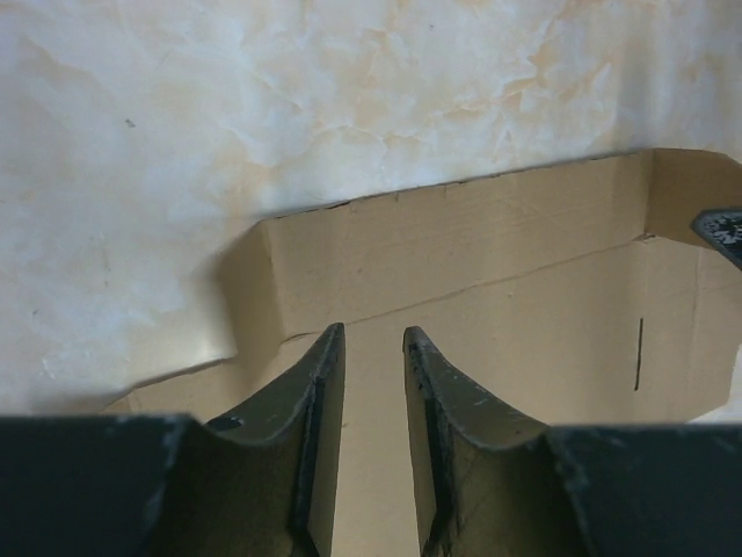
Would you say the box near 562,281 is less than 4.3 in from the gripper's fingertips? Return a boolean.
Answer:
false
